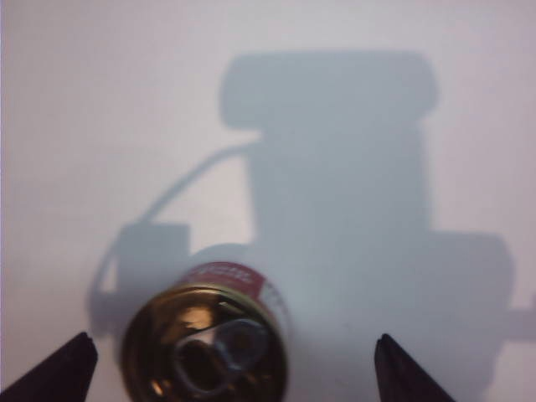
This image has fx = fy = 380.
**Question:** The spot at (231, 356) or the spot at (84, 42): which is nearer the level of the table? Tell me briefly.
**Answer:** The spot at (84, 42) is lower.

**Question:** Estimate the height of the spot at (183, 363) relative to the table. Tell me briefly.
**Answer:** It's 35 mm up.

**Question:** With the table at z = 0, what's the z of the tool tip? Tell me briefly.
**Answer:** The drop is 62 mm.

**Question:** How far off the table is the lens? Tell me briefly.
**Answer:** It's 154 mm up.

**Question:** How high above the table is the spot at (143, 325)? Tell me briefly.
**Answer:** Its height is 36 mm.

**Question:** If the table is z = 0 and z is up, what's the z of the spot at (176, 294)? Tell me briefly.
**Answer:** It's 35 mm up.

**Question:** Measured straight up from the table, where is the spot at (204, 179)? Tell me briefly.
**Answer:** Its height is 0 mm.

